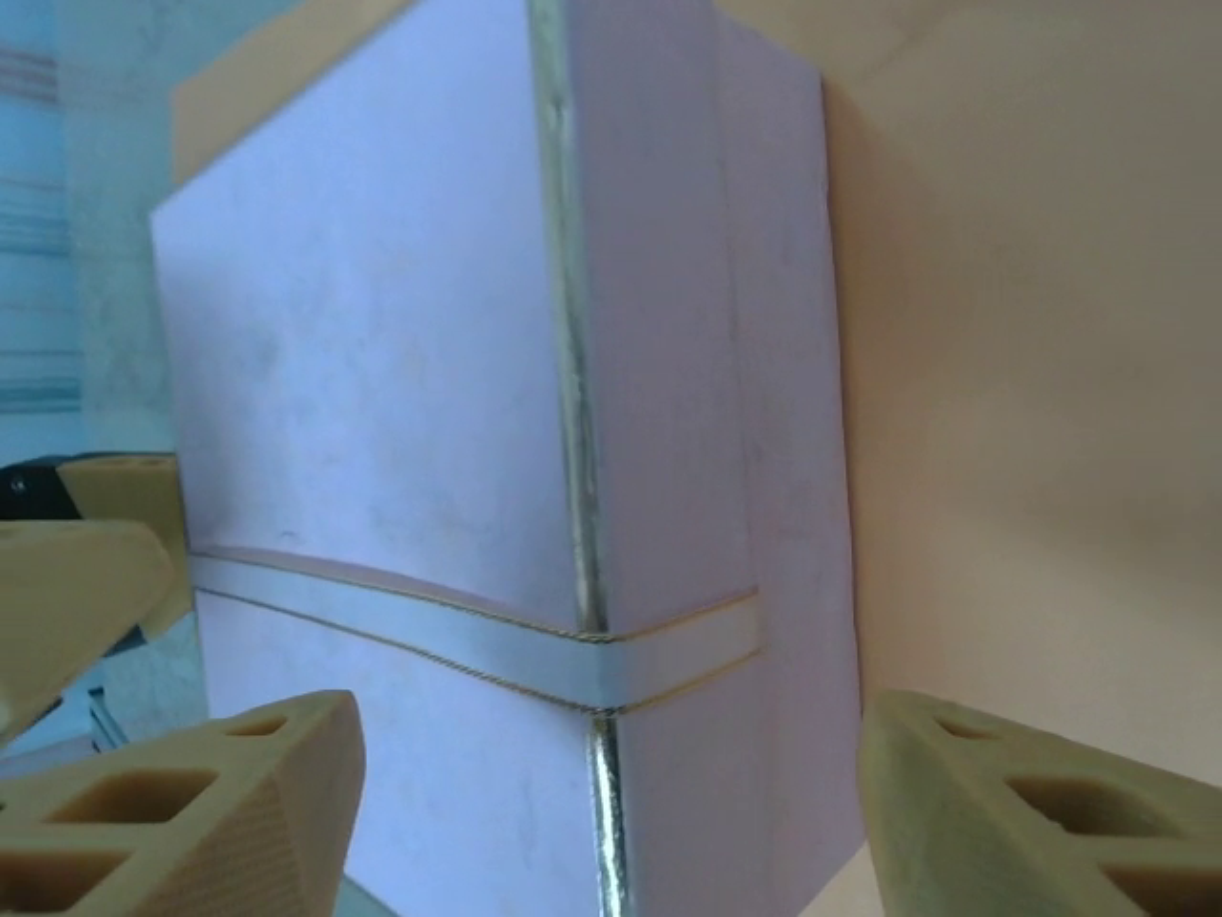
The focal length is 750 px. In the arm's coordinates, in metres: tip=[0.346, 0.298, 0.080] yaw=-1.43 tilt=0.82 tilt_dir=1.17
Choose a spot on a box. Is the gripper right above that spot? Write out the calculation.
Box: pixel (440, 363)
Going straight down, the gripper lands at: (612, 725)
Offset right in the picture ≈ -0.028 m
Offset up in the picture ≈ 0.045 m
Picture right, in the arm's axes = (cos(yaw), sin(yaw)) = (cos(-1.43), sin(-1.43)) = (0.140, -0.990)
Picture up, in the arm's axes = (-sin(yaw), cos(yaw)) = (0.990, 0.140)
Move = offset right * picture right + offset up * picture up = -0.028 * (0.140, -0.990) + 0.045 * (0.990, 0.140) = (0.041, 0.034) m
New position = tip + move = (0.346, 0.298) + (0.041, 0.034) = (0.387, 0.332) m
Distance to move = sqrt(0.041^2 + 0.034^2) = 0.053 m
Lined up (within 0.02 m)? 0.053 >= 0.02, so no
